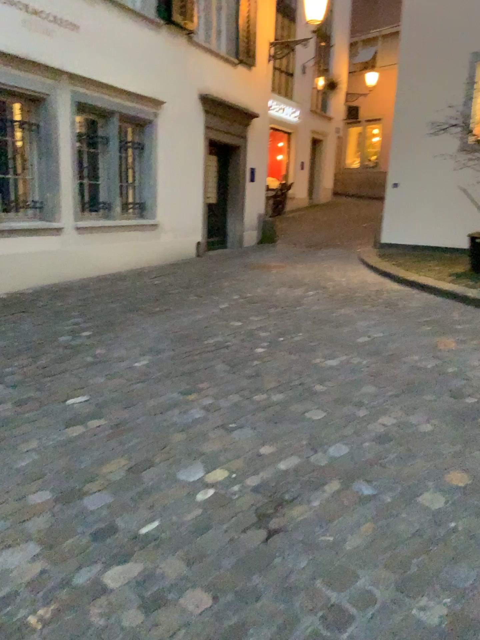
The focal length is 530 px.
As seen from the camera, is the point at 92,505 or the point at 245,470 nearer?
the point at 92,505

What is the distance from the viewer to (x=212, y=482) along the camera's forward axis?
2.24 m

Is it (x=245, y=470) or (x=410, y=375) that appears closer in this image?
(x=245, y=470)

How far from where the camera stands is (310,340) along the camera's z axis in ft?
14.1

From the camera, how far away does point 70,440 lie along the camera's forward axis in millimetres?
2561

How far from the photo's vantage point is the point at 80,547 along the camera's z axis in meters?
1.83

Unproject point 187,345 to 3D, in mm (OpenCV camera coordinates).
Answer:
(-398, 248, 4094)

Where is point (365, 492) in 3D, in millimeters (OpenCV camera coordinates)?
(521, 743, 2191)

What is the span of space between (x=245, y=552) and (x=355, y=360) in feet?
7.29

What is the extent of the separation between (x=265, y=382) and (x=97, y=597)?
190 cm

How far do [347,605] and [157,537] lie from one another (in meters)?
0.68

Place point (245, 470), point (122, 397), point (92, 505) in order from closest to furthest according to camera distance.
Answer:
point (92, 505) → point (245, 470) → point (122, 397)

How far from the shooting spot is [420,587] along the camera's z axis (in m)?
1.69

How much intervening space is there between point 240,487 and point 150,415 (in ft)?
2.72

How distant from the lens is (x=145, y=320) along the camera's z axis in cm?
481

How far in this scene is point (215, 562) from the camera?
5.81 ft

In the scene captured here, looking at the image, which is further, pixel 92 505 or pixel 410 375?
pixel 410 375

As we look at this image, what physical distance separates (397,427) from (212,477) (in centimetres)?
108

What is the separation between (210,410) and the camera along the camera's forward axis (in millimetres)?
2947

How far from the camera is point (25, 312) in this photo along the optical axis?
4.95 m

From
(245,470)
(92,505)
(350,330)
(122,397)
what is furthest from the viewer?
(350,330)

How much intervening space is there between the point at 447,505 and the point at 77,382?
7.25 feet

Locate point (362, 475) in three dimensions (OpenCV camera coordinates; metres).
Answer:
(0.54, 0.71, 2.32)
